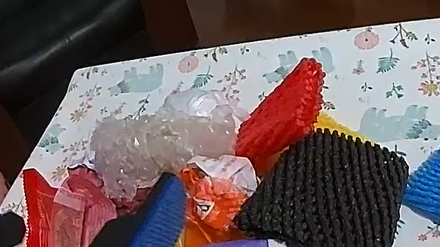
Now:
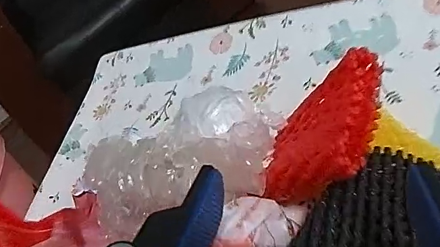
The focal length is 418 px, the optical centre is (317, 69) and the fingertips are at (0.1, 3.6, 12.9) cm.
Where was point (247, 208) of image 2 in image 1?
[228, 160]
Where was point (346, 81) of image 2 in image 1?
[300, 79]
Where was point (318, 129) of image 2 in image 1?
[277, 113]
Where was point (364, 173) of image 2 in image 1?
[311, 142]
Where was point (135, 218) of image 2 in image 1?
[136, 174]
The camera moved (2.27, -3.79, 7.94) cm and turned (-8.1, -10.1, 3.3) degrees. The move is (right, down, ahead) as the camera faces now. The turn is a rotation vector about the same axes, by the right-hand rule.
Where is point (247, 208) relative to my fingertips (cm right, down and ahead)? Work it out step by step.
In image 1: (228, 160)
Lens distortion: small
With the camera's turn undone = (228, 160) rotated by (8.1, 10.1, -3.3) degrees = (308, 101)
Disparity in y = 101 - 208 = -107 px
Pixels from centre = 101 - 69 = 32 px
Depth = (focal length * move down - pixels from centre * move ahead) / disparity = (418 * (-3.79) - 32 * 7.94) / (-107) = (-1584.22 - 254.08) / (-107) = -1838.3 / (-107) = 17.2 cm
Right of the camera: about -3.0 cm
Down from the camera: about 6.0 cm
Offset = (right, down, depth) - fingertips = (-3.0, 6.0, 17.2) - (0.1, 3.6, 12.9) = (-3.1, 2.4, 4.3) cm
Between the fingers? no
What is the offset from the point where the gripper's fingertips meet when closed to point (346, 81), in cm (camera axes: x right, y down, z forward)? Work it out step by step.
In image 1: (300, 79)
Lens distortion: small
With the camera's turn undone = (300, 79) rotated by (8.1, 10.1, -3.3) degrees = (373, 18)
Disparity in y = 18 - 81 = -63 px
Pixels from centre = 18 - 69 = -51 px
Depth = (focal length * move down - pixels from centre * move ahead) / disparity = (418 * (-3.79) - (-51) * 7.94) / (-63) = (-1584.22 - (-404.94)) / (-63) = -1179.28 / (-63) = 18.7 cm
Right of the camera = (x - centre x) * depth / focal length = (346 - 317) * 18.7 / 418 = 1.3 cm
Down from the camera = (y - centre y) * depth / focal length = (81 - 69) * 18.7 / 418 = 0.5 cm
Offset = (right, down, depth) - fingertips = (1.3, 0.5, 18.7) - (0.1, 3.6, 12.9) = (1.2, -3.1, 5.8) cm
Between the fingers? no
